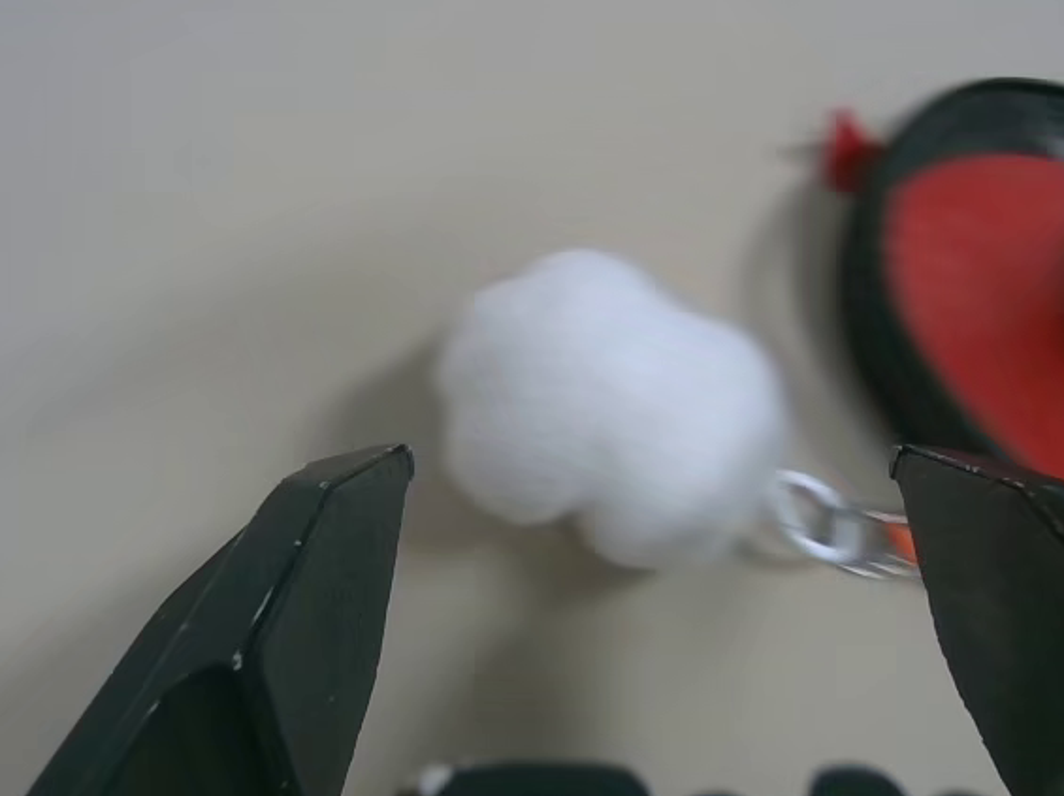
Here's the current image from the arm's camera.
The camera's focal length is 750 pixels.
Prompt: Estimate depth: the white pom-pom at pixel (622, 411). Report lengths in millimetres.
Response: ~118 mm

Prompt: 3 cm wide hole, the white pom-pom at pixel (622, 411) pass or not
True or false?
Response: false

